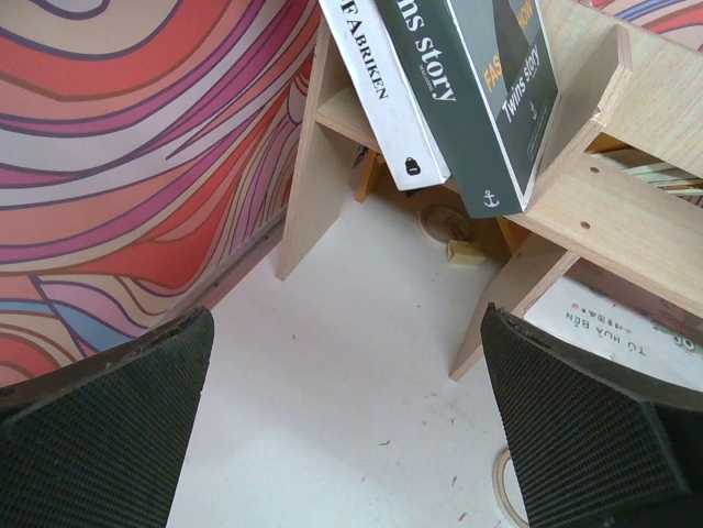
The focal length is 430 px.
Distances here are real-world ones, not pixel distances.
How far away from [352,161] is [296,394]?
0.963 ft

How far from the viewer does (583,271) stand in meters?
0.484

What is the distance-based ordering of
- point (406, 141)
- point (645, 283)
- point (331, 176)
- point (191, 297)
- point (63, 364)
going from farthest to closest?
1. point (191, 297)
2. point (331, 176)
3. point (63, 364)
4. point (645, 283)
5. point (406, 141)

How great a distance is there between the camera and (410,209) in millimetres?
702

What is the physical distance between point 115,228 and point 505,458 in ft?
1.508

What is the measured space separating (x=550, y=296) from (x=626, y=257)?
0.395ft

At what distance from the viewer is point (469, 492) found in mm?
441

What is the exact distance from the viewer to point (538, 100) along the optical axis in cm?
34.1

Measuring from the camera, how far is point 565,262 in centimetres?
34.9

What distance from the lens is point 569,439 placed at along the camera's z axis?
90mm

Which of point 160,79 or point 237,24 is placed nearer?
point 160,79

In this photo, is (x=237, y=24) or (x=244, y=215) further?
(x=244, y=215)

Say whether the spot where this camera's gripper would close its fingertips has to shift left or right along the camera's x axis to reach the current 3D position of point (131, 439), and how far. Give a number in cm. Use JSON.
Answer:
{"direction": "left", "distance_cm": 4.6}

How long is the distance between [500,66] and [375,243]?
1.228 feet

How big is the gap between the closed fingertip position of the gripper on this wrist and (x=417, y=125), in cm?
17.2

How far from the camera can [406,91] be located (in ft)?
0.877

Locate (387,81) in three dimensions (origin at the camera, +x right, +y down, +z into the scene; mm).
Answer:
(22, -113, 270)

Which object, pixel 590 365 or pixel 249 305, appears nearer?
pixel 590 365

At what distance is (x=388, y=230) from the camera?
65.9 centimetres

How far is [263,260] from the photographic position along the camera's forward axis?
0.569 metres

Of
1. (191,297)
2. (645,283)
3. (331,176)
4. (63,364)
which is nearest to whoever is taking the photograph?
(645,283)

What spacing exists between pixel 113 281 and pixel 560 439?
0.435 metres

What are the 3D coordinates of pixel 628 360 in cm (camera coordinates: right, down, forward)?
(27.3, 9.5, 42.0)

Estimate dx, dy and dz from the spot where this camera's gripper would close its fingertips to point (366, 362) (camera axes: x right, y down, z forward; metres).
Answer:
(0.019, 0.099, 0.359)

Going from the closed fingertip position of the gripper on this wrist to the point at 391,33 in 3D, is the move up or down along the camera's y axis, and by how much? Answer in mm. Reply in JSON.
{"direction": "up", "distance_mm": 150}

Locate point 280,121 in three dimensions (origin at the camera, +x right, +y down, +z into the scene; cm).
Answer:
(-9.1, -18.1, 55.1)

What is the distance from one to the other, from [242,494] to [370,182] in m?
0.462
